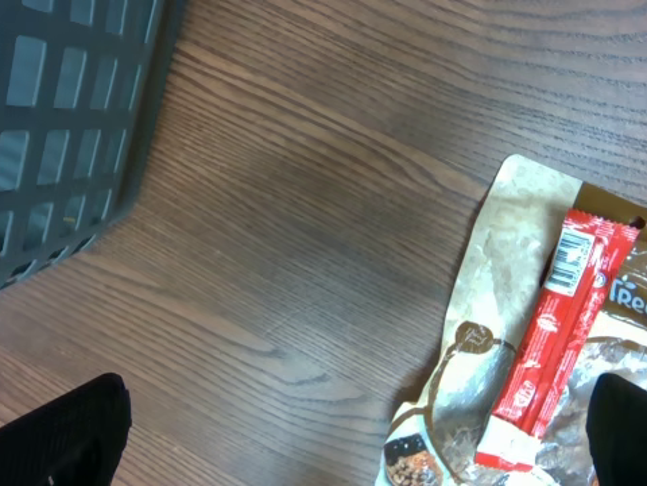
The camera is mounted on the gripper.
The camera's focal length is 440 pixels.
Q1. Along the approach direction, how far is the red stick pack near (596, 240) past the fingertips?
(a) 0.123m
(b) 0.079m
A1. a

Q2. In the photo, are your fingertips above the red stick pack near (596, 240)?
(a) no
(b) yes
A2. a

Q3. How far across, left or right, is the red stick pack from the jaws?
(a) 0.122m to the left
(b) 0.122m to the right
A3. b

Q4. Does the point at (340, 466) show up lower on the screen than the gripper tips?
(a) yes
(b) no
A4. a

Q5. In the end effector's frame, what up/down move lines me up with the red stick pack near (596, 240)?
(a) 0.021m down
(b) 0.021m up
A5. a

